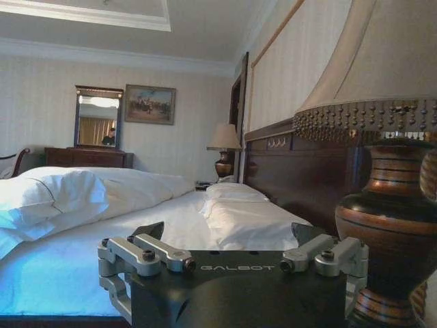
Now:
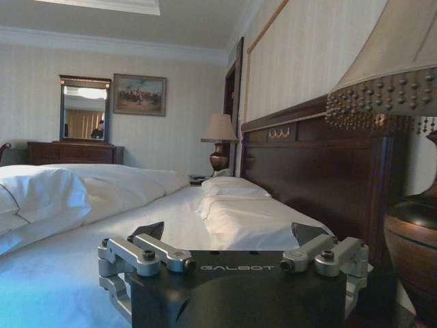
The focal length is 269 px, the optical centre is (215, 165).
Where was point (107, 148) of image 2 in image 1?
[118, 154]
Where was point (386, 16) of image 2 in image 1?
[331, 62]
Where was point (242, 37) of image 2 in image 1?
[247, 52]
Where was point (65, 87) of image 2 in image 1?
[81, 96]
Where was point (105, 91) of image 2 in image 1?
[117, 101]
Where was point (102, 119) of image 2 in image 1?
[113, 127]
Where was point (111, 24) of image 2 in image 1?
[125, 39]
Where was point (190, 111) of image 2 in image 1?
[197, 120]
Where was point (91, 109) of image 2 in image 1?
[103, 117]
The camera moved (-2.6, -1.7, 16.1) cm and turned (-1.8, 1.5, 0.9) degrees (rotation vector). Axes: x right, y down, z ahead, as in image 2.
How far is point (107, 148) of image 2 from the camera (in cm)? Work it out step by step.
Same point in image 1: (118, 154)
Lens distortion: small
Without the rotation = (118, 154) rotated by (1.8, -1.5, -0.9) degrees = (110, 147)
Shift in x = 110 - 107 = 3 px, too small to triangulate
Depth by eye ≈ 363.0 cm
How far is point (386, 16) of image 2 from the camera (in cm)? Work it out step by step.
Same point in image 1: (331, 62)
Lens distortion: small
Without the rotation = (331, 62) rotated by (1.8, -1.5, -0.9) degrees = (322, 52)
Shift in x = 322 - 386 = -64 px
Pixels from centre = 322 - 215 = 107 px
Depth = (focal length × move right - pixels from centre × move ahead) / shift = (269 × (-2.6) - 107 × 16.1) / (-64) = (-699.4 - 1722.7) / (-64) = -2422.1 / (-64) = 37.8 cm
